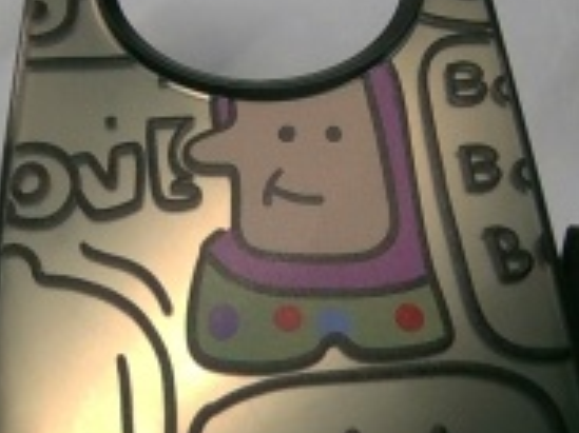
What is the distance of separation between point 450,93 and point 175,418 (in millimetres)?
57

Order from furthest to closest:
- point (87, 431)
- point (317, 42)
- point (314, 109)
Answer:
1. point (317, 42)
2. point (314, 109)
3. point (87, 431)

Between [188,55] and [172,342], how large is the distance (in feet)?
0.366

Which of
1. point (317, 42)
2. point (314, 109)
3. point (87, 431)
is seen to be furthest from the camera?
point (317, 42)

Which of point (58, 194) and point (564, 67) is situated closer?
point (58, 194)

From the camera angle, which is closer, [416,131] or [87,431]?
[87,431]

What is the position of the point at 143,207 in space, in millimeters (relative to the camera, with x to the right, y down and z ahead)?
(-19, -1, 86)

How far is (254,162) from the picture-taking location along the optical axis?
90 millimetres

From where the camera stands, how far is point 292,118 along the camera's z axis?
0.307ft

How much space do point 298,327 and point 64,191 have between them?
3.4cm

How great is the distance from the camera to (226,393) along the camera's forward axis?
76 mm

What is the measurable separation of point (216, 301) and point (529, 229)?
0.040 meters

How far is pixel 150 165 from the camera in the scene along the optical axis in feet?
0.290

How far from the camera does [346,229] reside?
8.7 cm

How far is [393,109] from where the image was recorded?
96 millimetres

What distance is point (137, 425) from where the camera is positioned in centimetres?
7.3

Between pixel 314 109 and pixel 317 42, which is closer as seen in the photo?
pixel 314 109

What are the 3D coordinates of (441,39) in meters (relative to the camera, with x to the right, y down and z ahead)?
(0.021, -0.025, 0.103)

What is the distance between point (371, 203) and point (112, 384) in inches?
1.53

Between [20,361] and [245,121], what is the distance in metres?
0.042

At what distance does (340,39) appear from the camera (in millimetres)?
186

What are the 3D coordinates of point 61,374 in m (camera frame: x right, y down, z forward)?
(-0.026, 0.018, 0.075)

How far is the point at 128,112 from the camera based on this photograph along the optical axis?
0.302 feet
